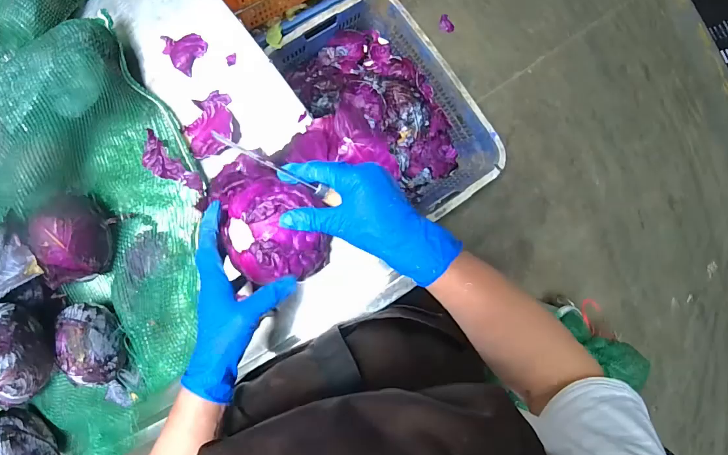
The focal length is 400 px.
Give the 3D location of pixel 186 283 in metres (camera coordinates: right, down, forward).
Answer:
(-0.215, 0.069, 0.455)

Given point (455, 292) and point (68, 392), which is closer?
point (455, 292)

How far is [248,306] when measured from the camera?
347 millimetres

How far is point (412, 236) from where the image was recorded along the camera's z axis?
1.191 feet

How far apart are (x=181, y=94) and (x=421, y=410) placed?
0.473 metres

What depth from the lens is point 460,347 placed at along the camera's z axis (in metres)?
0.406

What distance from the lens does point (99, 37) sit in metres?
0.373

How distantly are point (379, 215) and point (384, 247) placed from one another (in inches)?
1.14

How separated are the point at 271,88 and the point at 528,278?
1.176 metres

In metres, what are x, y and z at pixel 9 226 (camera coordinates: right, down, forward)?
(-0.463, -0.003, 0.380)

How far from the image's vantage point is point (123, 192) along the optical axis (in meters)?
0.430

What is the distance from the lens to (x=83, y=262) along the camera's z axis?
0.393 metres

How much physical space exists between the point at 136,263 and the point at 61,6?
0.404m

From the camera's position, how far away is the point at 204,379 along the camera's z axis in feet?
1.080

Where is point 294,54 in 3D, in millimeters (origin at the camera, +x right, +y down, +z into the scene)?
(-178, -481, 1037)

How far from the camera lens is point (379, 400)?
27.8cm

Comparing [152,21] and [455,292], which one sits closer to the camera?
[455,292]

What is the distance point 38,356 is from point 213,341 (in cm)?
24.1

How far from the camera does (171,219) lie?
17.43 inches

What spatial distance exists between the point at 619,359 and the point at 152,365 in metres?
1.133
